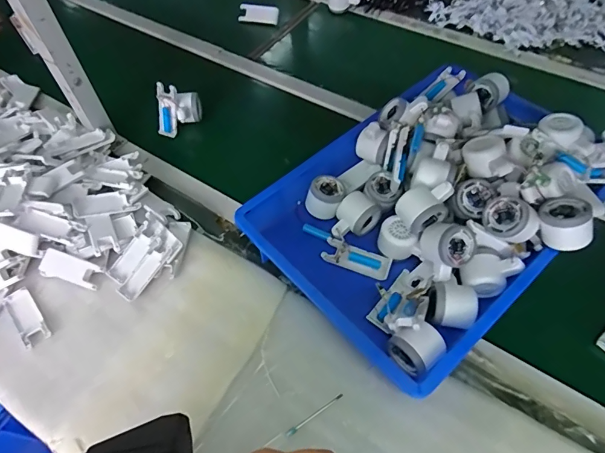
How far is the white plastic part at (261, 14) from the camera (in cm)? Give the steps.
Endpoints: (238, 15), (278, 20)
True size ≈ 10.2 cm
Size in the image = √((278 − 238)² + (20 − 15)²) = 40 px
Focal length ≈ 420 px
Distance = focal length × true size ÷ size in the image = 420 × 10.2 ÷ 40 = 107.1 cm
